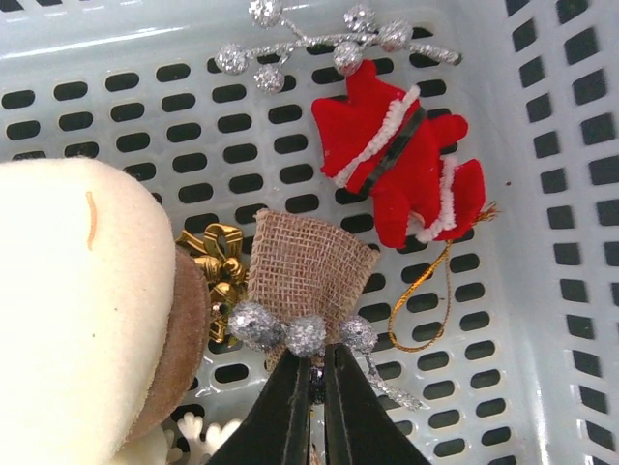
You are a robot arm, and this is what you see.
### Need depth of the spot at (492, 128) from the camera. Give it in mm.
118 mm.

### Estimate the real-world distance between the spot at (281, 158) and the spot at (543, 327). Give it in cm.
9.6 cm.

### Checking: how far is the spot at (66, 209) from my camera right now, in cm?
8.4 cm.

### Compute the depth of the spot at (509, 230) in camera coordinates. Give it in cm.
11.8 cm.

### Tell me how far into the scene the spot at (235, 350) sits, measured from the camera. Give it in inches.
4.6 in.

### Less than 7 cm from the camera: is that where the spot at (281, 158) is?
No.

